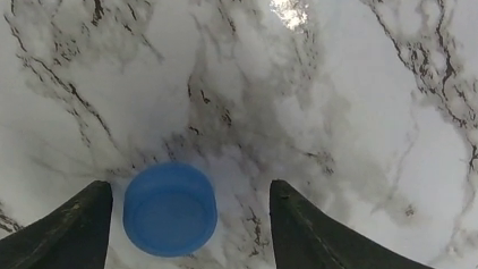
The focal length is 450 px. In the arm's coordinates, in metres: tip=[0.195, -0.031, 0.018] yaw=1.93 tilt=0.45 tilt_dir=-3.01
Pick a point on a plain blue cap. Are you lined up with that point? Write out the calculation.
Plain blue cap: at (170, 210)
Spot straight below the gripper: (188, 190)
Gap right in the picture ≈ -0.007 m
Gap up in the picture ≈ -0.001 m
Picture right, in the arm's axes = (cos(yaw), sin(yaw)) = (cos(1.93), sin(1.93)) = (-0.352, 0.936)
Picture up, in the arm's axes = (-sin(yaw), cos(yaw)) = (-0.936, -0.352)
Move = gap right × picture right + gap up × picture up = -0.007 × (-0.352, 0.936) + (-0.001) × (-0.936, -0.352) = (0.003, -0.006) m
Goal = tip + move = (0.195, -0.031) + (0.003, -0.006) = (0.198, -0.037) m
Length of the move = √(0.003² + (-0.006)²) = 0.007 m
Lined up (within 0.02 m)? 0.007 < 0.02, so yes
